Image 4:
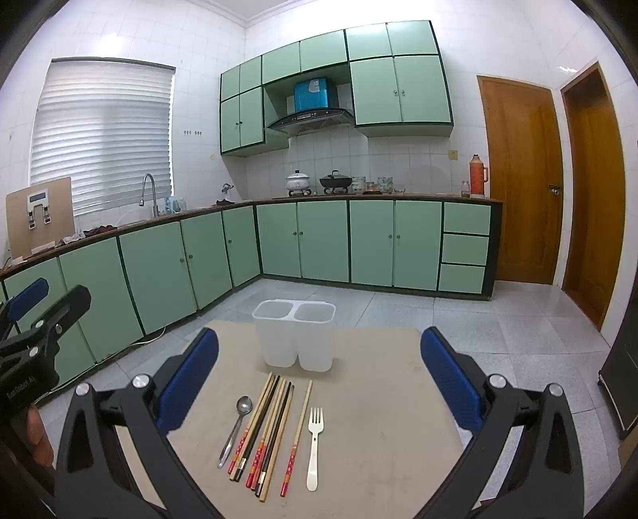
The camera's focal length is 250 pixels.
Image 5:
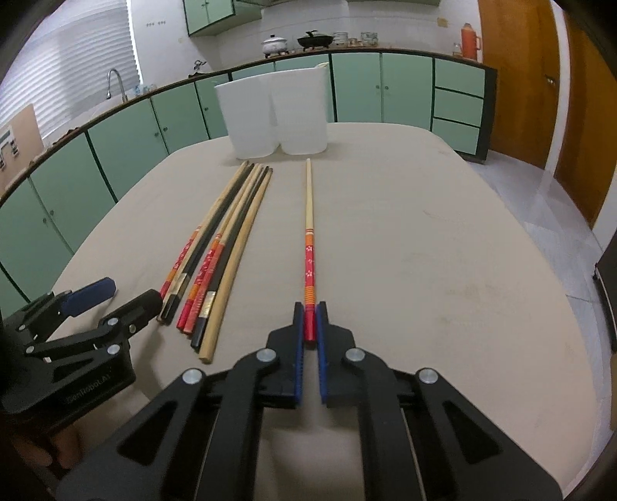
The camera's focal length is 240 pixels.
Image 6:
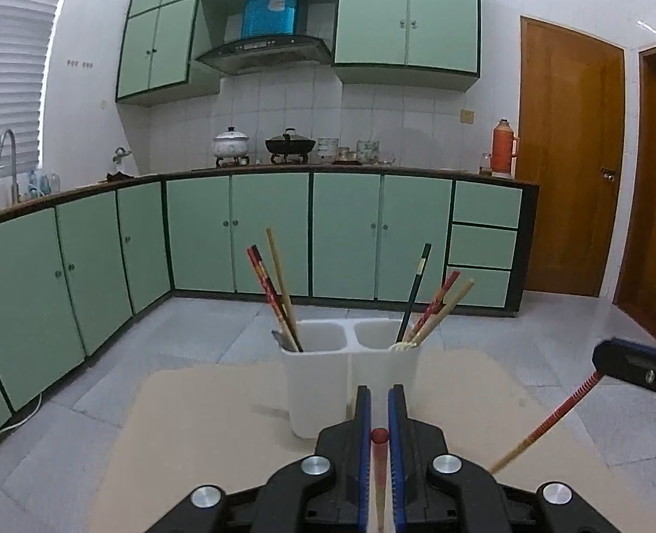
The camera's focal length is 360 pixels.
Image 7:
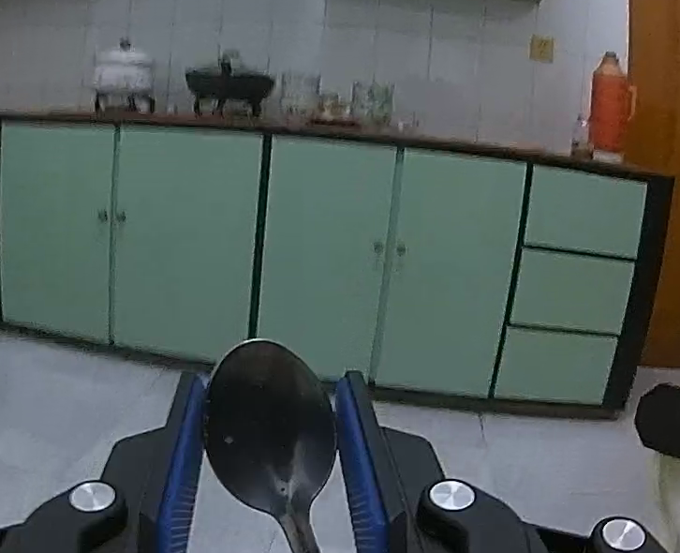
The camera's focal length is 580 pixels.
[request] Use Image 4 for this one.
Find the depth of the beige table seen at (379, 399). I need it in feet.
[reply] 1.2 ft
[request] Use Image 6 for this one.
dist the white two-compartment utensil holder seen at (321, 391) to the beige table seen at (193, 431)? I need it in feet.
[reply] 0.6 ft
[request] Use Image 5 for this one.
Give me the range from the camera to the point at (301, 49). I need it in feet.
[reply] 5.1 ft
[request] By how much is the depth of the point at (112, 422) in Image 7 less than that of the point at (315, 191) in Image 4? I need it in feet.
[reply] 3.7 ft
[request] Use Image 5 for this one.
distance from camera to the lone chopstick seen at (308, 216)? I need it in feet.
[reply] 0.6 ft
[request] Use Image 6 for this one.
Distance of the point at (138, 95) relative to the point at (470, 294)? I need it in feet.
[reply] 8.1 ft
